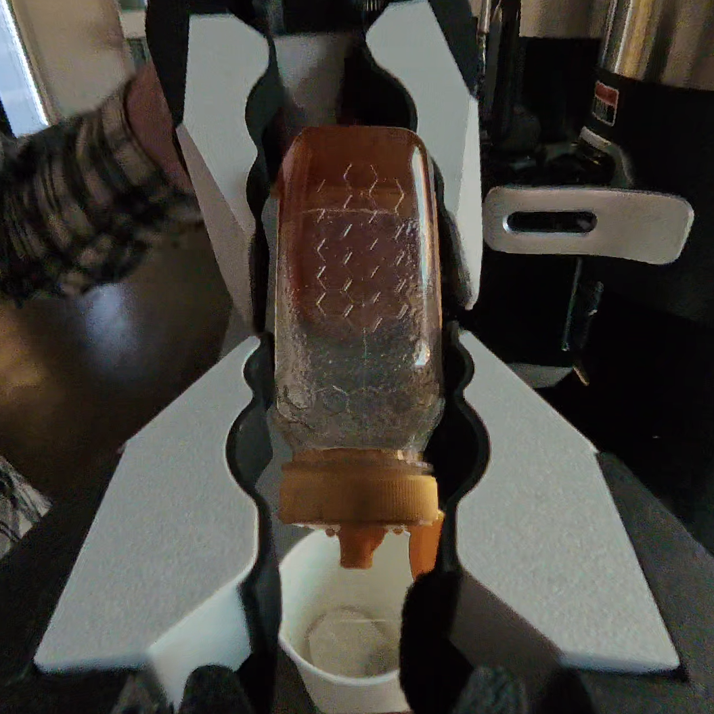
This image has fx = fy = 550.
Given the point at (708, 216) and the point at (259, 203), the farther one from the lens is the point at (708, 216).
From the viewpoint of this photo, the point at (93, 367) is 2.547 meters away.
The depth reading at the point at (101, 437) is 2.119 meters.
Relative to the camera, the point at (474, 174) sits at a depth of 0.168 meters.
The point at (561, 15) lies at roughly 0.443 meters from the camera.
